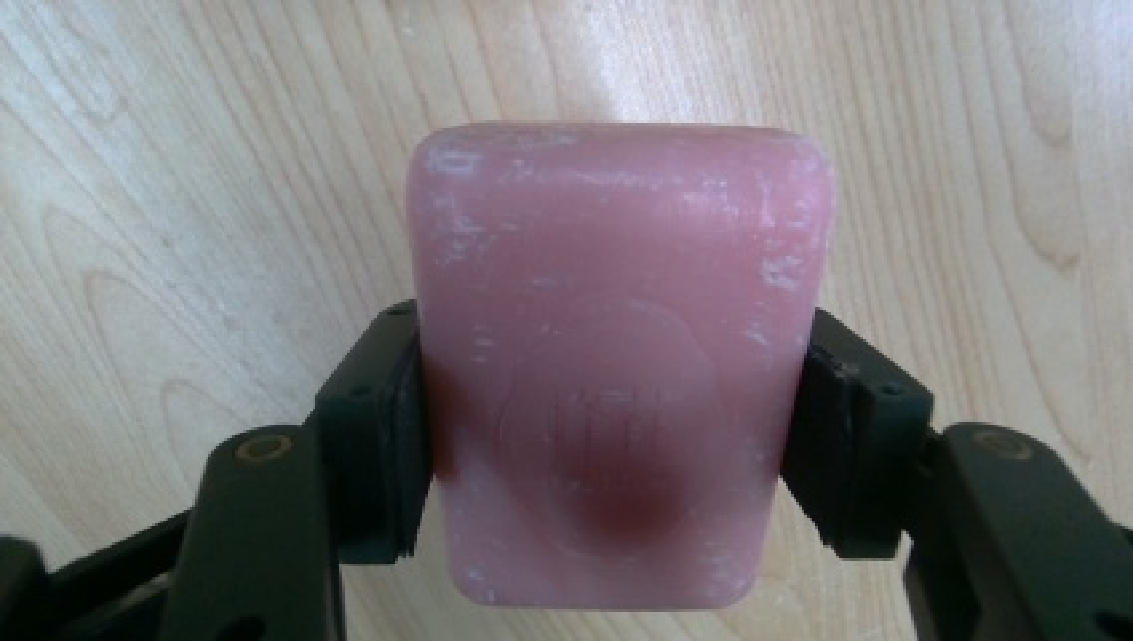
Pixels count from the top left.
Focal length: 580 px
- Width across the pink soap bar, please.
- ~0.042 m
